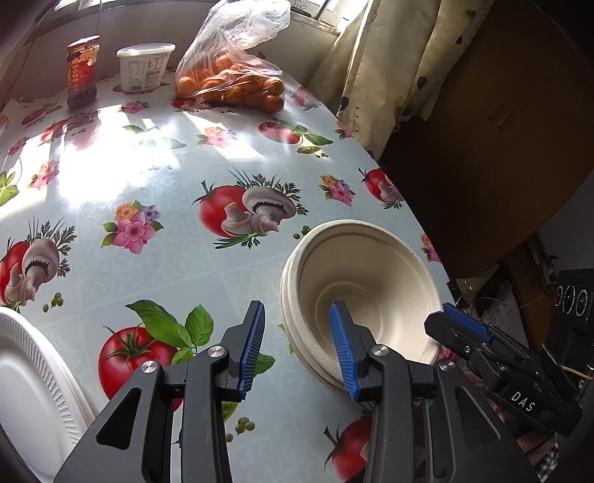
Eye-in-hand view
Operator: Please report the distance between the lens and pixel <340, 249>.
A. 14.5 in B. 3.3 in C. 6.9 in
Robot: C
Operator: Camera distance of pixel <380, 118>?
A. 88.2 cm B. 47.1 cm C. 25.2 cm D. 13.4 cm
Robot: B
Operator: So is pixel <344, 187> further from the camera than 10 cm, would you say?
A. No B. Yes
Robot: B
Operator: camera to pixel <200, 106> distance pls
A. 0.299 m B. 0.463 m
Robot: A
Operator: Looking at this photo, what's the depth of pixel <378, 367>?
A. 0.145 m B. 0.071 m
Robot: B
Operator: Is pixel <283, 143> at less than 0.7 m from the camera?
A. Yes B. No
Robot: A
